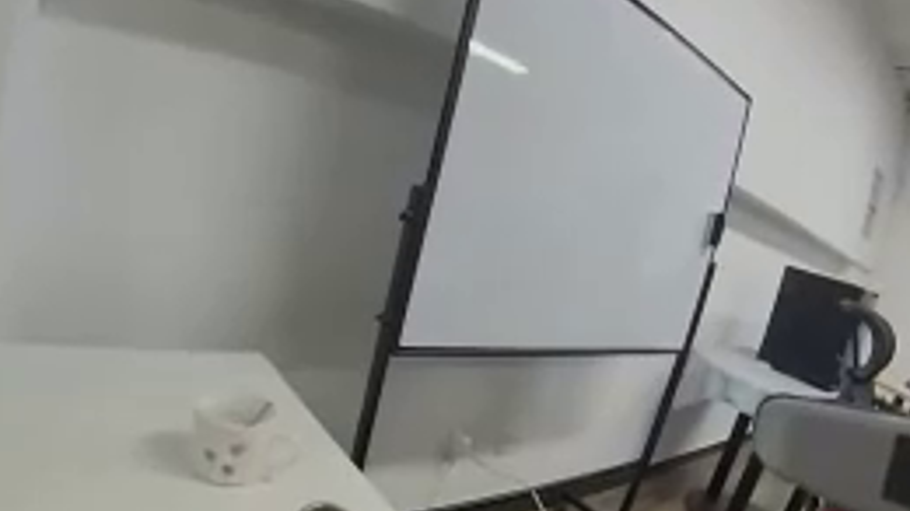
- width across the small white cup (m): 0.111
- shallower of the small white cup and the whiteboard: small white cup
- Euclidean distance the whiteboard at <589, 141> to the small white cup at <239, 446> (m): 0.997
